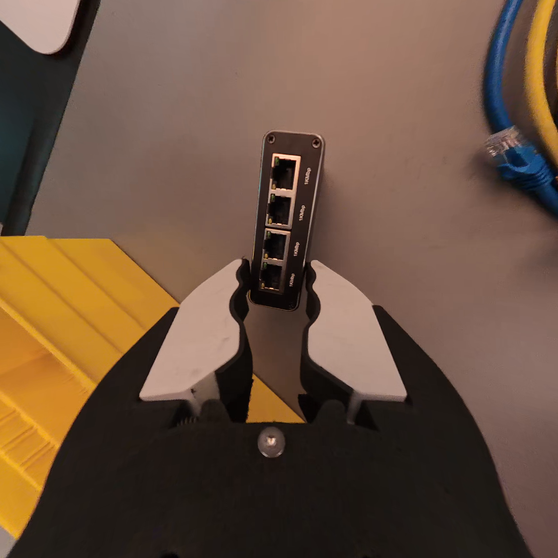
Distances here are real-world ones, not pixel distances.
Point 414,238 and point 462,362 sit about 9.9 cm from each other.
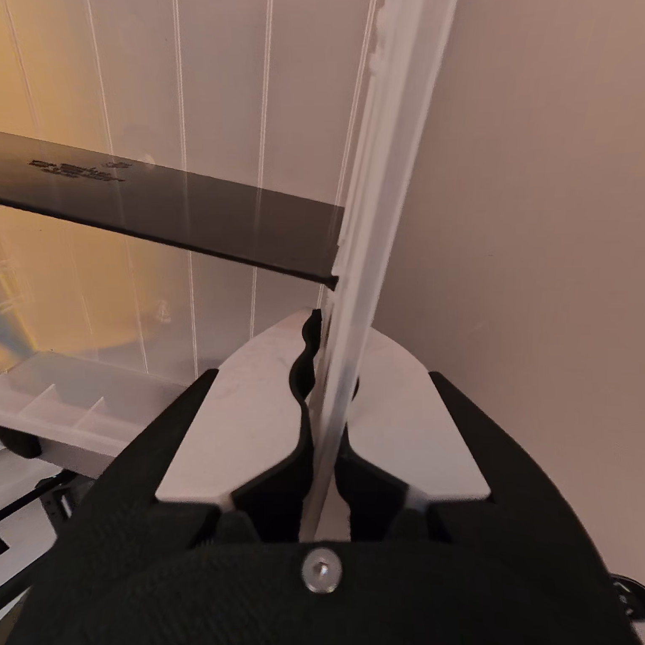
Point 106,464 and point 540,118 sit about 60.6 cm from each other.
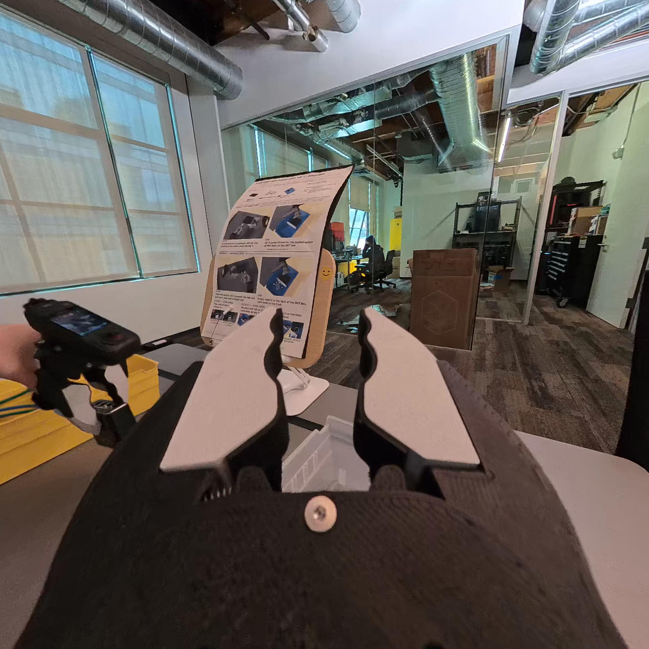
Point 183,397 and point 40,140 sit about 351.1 cm from each other.
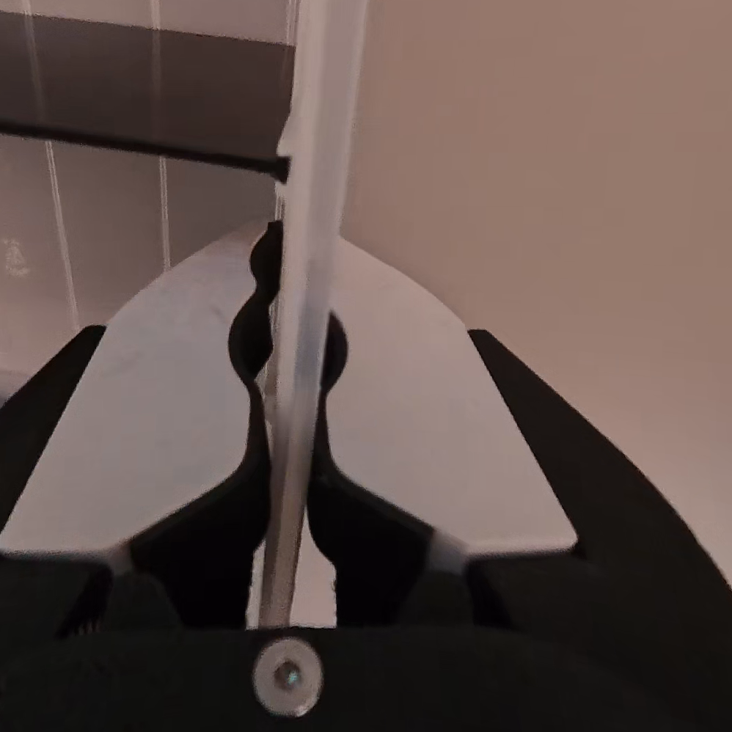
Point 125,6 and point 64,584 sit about 13.5 cm from each other.
